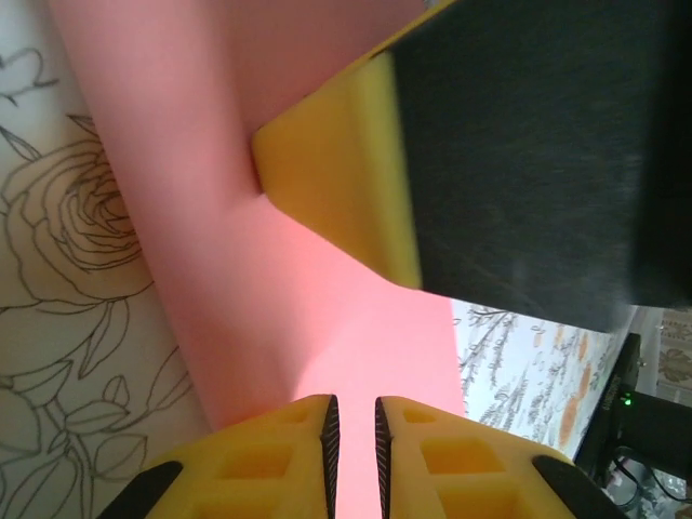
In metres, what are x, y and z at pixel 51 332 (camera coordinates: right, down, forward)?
(-0.046, 0.011, 0.065)

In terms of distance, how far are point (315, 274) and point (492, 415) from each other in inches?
5.57

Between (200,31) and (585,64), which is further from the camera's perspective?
(200,31)

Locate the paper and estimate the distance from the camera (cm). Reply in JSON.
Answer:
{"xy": [215, 195], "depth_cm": 8.2}

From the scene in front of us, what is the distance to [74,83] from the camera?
0.063 meters

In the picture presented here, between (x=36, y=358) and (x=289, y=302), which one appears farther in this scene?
(x=289, y=302)

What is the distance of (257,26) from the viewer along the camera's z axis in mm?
83

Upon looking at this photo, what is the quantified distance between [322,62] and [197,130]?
0.036m

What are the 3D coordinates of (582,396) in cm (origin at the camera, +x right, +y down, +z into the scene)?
(18.4, 10.8, 33.1)

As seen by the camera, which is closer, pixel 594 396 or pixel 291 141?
pixel 291 141

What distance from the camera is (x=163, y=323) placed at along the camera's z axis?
7.7cm

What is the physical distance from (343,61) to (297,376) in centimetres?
7.7

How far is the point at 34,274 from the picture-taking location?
62 millimetres

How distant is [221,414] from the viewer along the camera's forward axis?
0.089 m

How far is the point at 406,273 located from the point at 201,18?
58 millimetres

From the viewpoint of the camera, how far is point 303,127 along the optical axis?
67mm

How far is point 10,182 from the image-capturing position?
0.059 m

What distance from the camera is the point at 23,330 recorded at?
0.204ft
